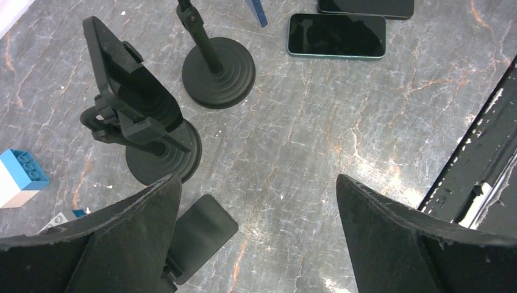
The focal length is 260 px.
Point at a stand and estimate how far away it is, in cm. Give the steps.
Position in the image: (219, 71)
Endpoints: (187, 55), (247, 50)
Span in the image = √((247 − 187)² + (55 − 50)²) = 60 px
True span ≈ 9.3 cm
Depth = focal length × true span ÷ span in the image = 260 × 9.3 ÷ 60 = 40.3 cm
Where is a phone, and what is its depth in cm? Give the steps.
Position in the image: (327, 36)
Endpoints: (288, 34), (385, 37)
Span in the image = √((385 − 288)² + (37 − 34)²) = 97 px
True span ≈ 14.6 cm
Depth = focal length × true span ÷ span in the image = 260 × 14.6 ÷ 97 = 39.1 cm
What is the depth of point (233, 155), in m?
0.388
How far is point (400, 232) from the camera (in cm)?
8.0
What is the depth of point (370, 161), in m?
0.374
